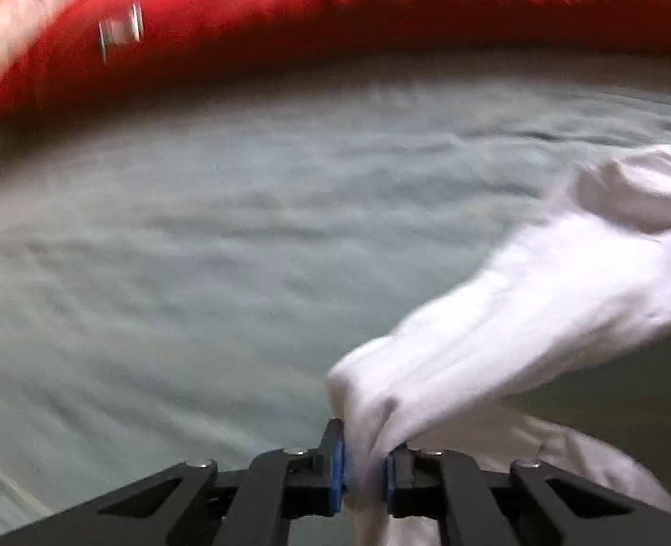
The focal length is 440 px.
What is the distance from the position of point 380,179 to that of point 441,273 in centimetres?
10.9

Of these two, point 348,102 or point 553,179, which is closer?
point 553,179

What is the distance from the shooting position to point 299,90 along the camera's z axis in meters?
0.48

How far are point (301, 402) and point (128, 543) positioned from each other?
0.19m

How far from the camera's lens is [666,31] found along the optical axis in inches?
15.16

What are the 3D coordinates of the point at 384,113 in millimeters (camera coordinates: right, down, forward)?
(45, -155, 410)

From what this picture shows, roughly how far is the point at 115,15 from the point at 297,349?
75.5cm

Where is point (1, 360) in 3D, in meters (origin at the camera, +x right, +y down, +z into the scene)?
(-0.328, 0.072, 0.335)

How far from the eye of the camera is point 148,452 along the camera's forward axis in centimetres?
24.7

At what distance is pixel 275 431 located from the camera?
0.24 m

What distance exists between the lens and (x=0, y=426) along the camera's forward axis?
28.8 cm

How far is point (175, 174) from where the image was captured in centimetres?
43.3

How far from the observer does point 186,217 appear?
0.38 metres

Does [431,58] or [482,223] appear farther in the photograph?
[431,58]

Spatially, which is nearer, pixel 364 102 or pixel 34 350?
pixel 34 350

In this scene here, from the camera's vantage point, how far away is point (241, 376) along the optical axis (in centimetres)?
26.6

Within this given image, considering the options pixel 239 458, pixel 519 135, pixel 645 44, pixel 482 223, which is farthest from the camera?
pixel 645 44

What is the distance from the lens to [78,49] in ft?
2.07

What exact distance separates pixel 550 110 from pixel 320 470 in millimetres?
391

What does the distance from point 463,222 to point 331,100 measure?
232 millimetres

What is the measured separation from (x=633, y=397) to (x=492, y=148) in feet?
0.75

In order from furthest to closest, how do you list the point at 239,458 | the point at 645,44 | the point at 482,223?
1. the point at 645,44
2. the point at 482,223
3. the point at 239,458

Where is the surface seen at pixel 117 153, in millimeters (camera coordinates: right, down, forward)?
(-280, -160, 509)
